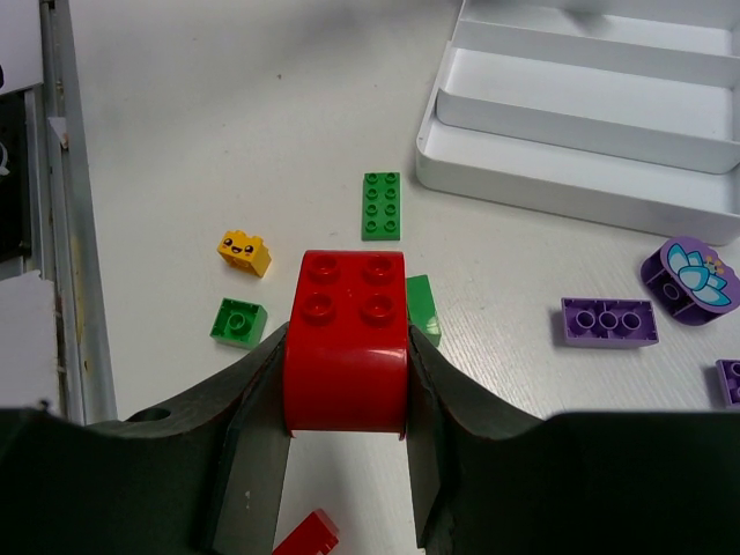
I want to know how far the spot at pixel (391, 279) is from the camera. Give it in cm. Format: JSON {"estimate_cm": 13.5}
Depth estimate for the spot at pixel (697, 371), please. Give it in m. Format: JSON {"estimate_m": 0.325}
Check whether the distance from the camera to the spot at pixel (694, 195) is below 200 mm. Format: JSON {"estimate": false}
